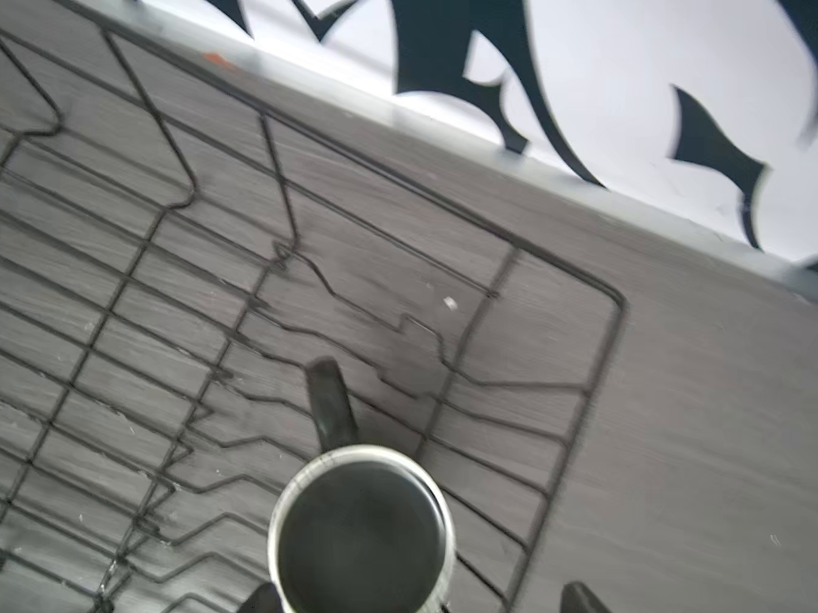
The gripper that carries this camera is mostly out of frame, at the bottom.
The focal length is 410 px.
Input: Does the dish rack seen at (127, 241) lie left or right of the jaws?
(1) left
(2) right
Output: (1)
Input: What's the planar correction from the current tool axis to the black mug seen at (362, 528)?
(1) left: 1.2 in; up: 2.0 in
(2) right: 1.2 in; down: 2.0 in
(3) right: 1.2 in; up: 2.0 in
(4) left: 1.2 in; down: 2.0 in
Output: (4)
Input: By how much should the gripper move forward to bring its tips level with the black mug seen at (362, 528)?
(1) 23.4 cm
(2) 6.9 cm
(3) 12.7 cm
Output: (2)
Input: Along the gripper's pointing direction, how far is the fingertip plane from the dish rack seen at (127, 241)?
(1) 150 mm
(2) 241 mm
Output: (2)
